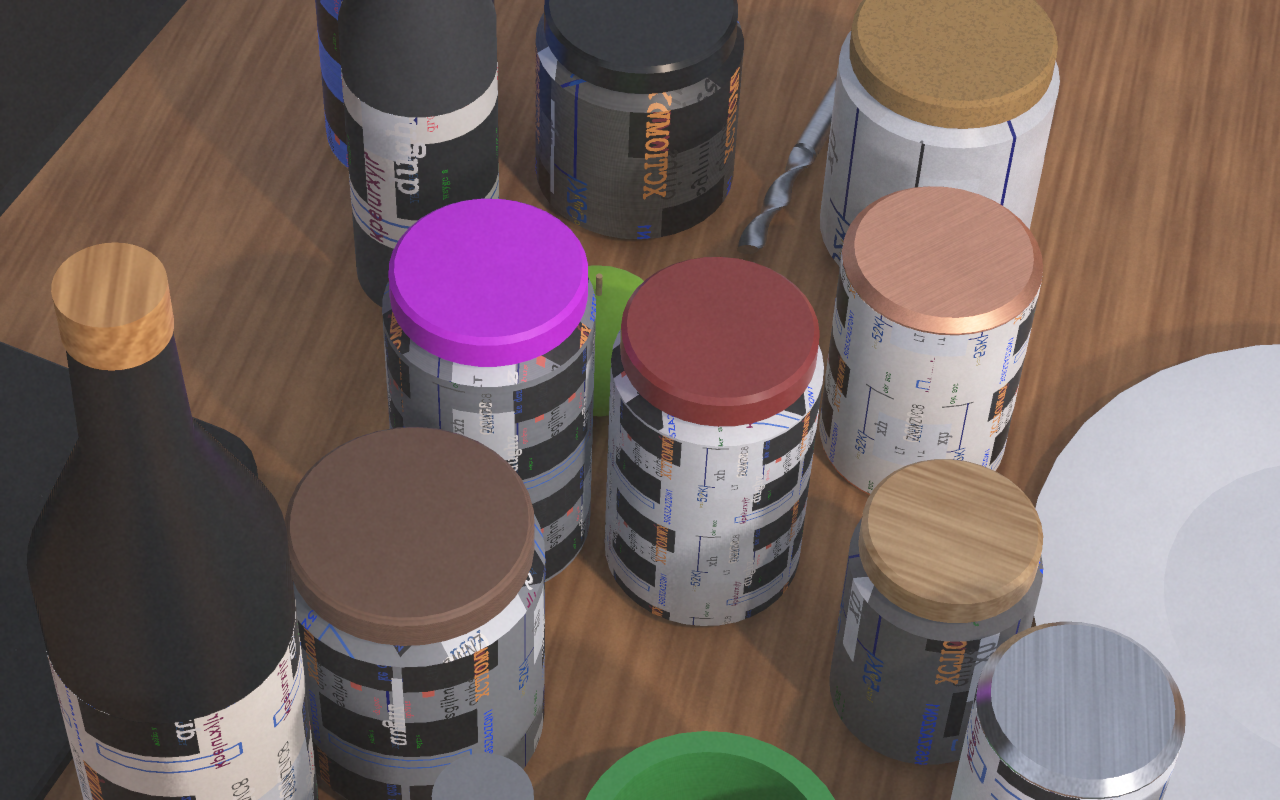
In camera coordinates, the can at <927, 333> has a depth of 0.95 metres.
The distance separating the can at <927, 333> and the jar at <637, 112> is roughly 0.17 metres.
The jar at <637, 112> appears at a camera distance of 1.05 metres.
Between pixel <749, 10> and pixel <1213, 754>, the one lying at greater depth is pixel <749, 10>.
